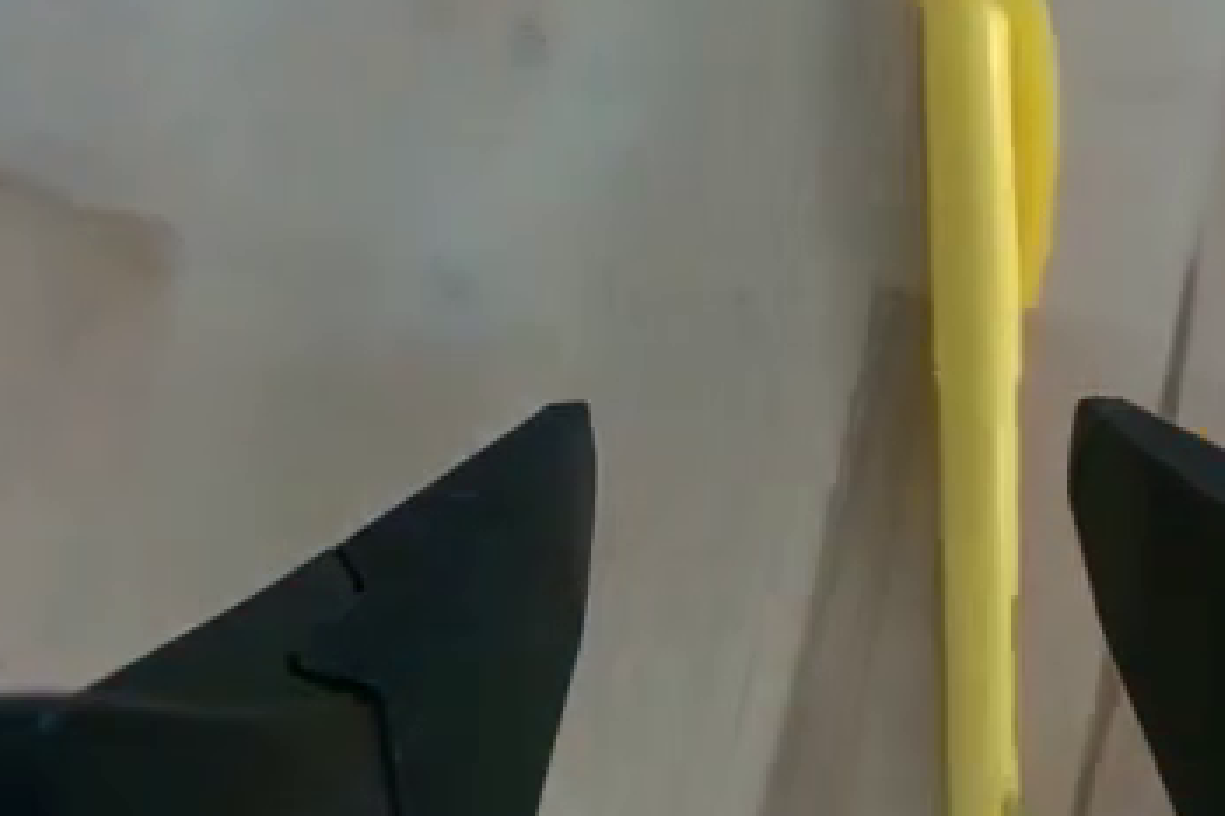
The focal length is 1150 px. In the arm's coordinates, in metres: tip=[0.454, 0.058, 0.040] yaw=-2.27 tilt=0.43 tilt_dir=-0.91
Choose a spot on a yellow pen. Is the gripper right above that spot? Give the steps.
Yellow pen: pixel (974, 309)
Spot straight below the gripper: (808, 434)
Error right in the picture ≈ 0.021 m
Error up in the picture ≈ 0.016 m
Picture right, in the arm's axes = (cos(yaw), sin(yaw)) = (cos(-2.27), sin(-2.27)) = (-0.644, -0.765)
Picture up, in the arm's axes = (-sin(yaw), cos(yaw)) = (0.765, -0.644)
Move = error right × picture right + error up × picture up = 0.021 × (-0.644, -0.765) + 0.016 × (0.765, -0.644) = (-0.001, -0.026) m
Goal = tip + move = (0.454, 0.058) + (-0.001, -0.026) = (0.453, 0.032) m
Distance to move = √((-0.001)² + (-0.026)²) = 0.026 m
Lined up (within 0.02 m)? 0.026 ≥ 0.02, so no
